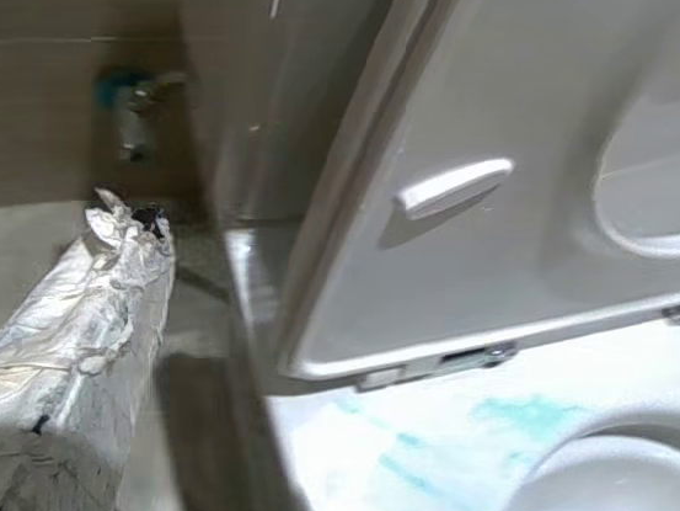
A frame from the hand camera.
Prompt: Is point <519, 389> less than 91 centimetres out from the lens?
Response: yes

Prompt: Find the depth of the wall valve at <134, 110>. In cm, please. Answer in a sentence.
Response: The range from the camera to the wall valve at <134, 110> is 73 centimetres.

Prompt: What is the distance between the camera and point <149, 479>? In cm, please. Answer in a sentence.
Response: Measured from the camera, point <149, 479> is 81 centimetres away.

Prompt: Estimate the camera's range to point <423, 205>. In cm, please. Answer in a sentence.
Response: Point <423, 205> is at a depth of 30 centimetres.

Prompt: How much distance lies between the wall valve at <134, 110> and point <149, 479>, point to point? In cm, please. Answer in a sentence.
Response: The wall valve at <134, 110> and point <149, 479> sit about 36 centimetres from each other.

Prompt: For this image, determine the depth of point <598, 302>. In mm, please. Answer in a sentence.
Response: Point <598, 302> lies at roughly 456 millimetres from the camera.

